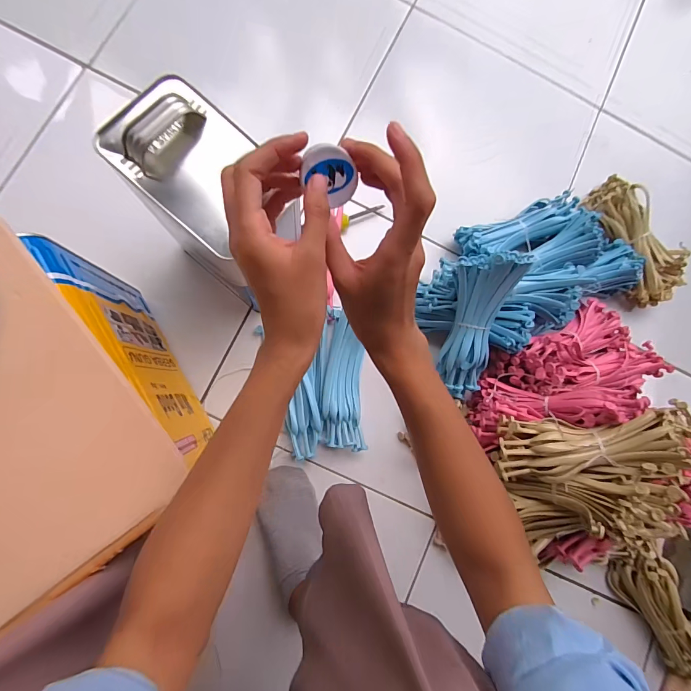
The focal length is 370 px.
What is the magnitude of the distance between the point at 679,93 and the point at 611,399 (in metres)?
1.130

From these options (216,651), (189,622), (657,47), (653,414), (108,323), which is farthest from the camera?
(657,47)

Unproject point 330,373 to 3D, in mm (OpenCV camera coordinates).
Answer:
(-21, 41, 539)

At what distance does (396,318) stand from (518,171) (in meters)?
0.648

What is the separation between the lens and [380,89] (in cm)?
75.6

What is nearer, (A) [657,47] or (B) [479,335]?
(B) [479,335]

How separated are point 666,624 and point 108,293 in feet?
2.849

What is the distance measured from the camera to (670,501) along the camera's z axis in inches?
15.74

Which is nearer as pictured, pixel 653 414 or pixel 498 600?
pixel 498 600

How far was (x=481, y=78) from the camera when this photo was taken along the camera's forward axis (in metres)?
0.682

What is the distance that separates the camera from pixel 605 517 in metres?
0.407

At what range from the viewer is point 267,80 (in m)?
0.856

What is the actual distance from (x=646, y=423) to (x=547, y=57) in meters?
0.630

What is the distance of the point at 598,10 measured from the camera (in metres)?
0.684

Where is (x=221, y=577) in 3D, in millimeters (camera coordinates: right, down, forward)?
(-81, 152, 243)

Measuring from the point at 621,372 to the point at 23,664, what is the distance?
0.654 metres

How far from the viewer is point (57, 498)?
36.0cm

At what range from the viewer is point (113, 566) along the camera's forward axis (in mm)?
284

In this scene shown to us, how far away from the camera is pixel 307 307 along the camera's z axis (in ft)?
0.764

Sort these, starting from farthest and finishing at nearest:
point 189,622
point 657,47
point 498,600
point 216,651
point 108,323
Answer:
point 657,47 > point 216,651 > point 108,323 > point 498,600 > point 189,622

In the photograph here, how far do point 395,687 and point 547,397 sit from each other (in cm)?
39.5

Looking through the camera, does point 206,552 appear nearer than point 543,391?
Yes

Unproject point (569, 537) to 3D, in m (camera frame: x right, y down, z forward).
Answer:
(0.286, 0.245, 0.464)
